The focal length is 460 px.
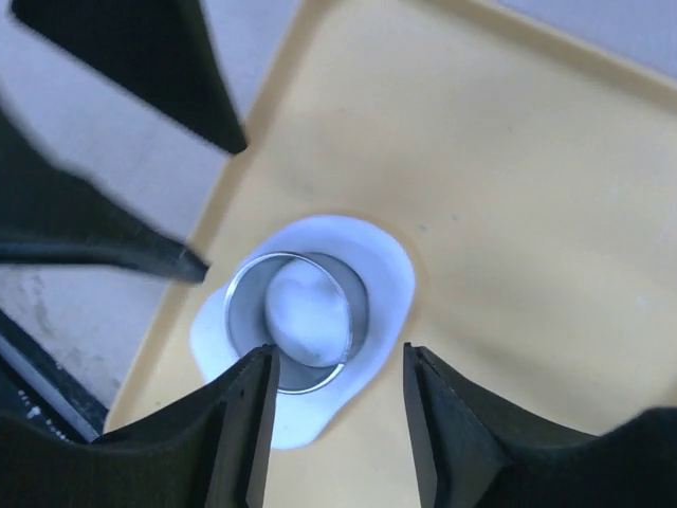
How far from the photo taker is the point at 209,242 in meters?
0.244

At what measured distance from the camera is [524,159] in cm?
18.6

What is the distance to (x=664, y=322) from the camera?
6.75 inches

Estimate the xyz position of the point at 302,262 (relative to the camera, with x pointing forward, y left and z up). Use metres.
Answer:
(0.216, 0.017, -0.004)

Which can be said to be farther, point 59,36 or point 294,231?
point 294,231

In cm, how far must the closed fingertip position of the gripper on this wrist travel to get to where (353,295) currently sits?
5.7

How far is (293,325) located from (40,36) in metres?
0.146

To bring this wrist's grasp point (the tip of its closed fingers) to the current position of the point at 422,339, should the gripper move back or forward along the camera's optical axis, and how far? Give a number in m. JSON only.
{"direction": "forward", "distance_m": 0.058}

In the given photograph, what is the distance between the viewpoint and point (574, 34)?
17.8cm

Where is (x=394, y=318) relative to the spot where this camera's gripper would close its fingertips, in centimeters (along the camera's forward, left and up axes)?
(5.8, -2.4, -0.1)

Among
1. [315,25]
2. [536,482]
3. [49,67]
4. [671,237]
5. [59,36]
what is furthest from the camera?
[49,67]

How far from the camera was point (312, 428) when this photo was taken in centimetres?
22.3

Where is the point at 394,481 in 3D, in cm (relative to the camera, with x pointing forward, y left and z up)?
(21.4, -2.6, -10.7)

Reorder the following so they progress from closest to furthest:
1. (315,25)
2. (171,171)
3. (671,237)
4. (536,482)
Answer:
(536,482)
(671,237)
(315,25)
(171,171)

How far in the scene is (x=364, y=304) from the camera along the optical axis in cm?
20.7

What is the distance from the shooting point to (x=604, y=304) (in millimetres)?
179

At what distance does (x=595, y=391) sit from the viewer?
181 mm

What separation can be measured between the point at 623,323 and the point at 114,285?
0.863 ft

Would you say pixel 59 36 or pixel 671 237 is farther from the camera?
pixel 671 237

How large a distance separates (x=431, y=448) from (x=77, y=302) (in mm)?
261

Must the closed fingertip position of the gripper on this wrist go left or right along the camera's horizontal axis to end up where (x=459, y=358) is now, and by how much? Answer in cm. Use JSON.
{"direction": "right", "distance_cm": 5.2}

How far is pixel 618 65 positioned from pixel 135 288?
0.260 m

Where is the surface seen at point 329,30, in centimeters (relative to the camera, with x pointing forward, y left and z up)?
(21.3, 0.4, 10.3)

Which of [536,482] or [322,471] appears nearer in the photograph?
[536,482]

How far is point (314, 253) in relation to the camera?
21.6cm

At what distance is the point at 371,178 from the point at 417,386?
0.382 feet

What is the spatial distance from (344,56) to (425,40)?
37 millimetres
